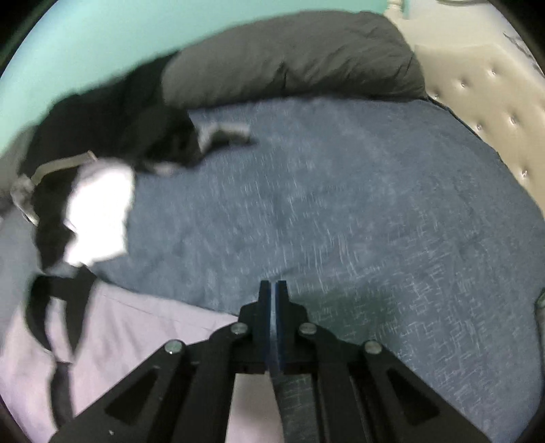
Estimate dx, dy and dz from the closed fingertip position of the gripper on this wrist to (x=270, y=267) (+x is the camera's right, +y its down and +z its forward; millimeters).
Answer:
(-4, -4, 70)

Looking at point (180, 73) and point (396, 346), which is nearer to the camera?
point (396, 346)

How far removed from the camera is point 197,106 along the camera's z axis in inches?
16.24

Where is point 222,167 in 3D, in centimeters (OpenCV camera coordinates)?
(-7.5, -9.7, 29.6)

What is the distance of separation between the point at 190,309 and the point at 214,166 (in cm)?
21.3

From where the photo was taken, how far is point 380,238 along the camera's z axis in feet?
0.696

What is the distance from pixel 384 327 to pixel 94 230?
0.382 metres

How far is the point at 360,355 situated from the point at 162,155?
35.6cm

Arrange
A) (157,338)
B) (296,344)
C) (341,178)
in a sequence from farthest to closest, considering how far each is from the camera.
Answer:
(341,178)
(157,338)
(296,344)

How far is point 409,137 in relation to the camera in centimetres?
33.2

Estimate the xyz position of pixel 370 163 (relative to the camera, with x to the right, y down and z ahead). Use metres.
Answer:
(0.148, -0.107, 0.288)

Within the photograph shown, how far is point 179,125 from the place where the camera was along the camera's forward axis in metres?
0.297

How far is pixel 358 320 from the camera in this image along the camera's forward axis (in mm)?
164

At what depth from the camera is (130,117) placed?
303mm

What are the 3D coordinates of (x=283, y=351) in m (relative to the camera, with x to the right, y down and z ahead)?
(0.004, 0.045, 0.072)

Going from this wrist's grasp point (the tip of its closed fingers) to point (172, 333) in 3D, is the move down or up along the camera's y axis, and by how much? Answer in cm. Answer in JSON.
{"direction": "down", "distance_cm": 4.6}

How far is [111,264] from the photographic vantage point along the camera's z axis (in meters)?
0.205

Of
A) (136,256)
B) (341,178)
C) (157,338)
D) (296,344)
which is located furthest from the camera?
(341,178)

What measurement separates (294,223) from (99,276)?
25.2cm

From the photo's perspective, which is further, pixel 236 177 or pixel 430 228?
pixel 236 177

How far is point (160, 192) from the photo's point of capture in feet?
0.902

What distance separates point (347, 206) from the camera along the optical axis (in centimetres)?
24.0

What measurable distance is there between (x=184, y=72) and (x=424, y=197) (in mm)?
542

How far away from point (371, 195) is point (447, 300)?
0.160m

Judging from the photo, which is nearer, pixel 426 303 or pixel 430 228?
pixel 426 303

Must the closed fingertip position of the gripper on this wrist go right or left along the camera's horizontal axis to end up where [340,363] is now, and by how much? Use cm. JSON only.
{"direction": "right", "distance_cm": 2.2}

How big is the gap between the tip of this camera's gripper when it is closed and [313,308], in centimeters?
6.3
